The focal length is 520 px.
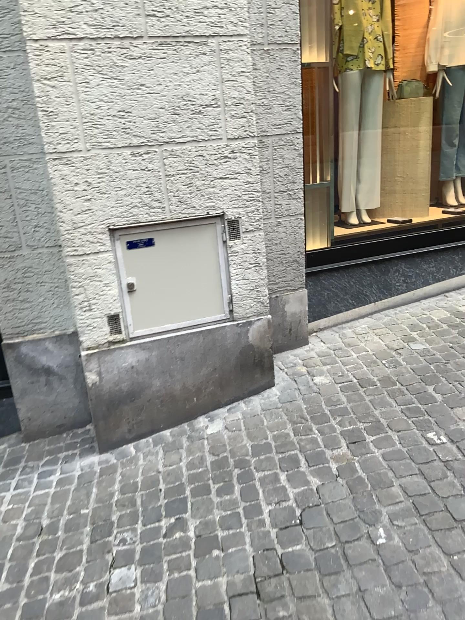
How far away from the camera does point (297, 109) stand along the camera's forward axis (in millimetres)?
2822

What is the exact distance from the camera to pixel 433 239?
3.49m

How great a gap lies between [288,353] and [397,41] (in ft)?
9.22

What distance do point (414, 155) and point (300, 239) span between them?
149 centimetres

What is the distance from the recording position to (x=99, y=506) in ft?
7.16

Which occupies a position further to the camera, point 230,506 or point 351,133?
point 351,133

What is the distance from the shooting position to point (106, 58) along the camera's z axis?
85.2 inches

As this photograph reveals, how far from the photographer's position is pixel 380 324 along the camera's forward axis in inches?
130

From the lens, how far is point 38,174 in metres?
2.43

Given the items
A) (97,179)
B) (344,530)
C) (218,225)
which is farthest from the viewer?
(218,225)

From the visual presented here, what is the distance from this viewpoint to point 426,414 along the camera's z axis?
2359 mm

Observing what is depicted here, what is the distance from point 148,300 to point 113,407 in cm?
56

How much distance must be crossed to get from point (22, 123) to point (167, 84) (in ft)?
2.27

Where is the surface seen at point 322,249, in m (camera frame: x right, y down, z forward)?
(0.57, -0.34, 3.26)

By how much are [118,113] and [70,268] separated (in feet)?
2.33

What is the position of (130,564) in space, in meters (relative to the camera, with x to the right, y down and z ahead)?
(-0.36, 0.94, 1.86)

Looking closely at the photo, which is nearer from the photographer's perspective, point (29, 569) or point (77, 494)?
point (29, 569)

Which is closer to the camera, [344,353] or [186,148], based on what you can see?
[186,148]

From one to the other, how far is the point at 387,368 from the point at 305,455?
827mm

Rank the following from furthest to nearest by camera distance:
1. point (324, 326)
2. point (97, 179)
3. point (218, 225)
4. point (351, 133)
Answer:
1. point (351, 133)
2. point (324, 326)
3. point (218, 225)
4. point (97, 179)

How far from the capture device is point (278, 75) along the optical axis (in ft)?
8.82

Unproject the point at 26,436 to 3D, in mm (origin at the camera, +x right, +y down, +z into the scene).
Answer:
(-1119, 725, 2822)

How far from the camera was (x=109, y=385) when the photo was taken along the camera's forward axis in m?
2.51
